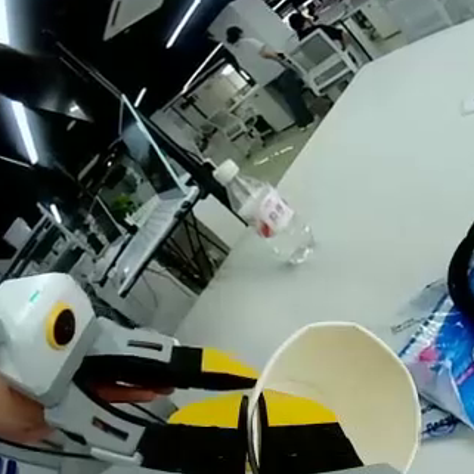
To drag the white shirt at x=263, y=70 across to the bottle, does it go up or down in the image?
down
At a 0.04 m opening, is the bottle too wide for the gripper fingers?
yes
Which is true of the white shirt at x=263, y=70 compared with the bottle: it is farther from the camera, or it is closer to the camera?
farther
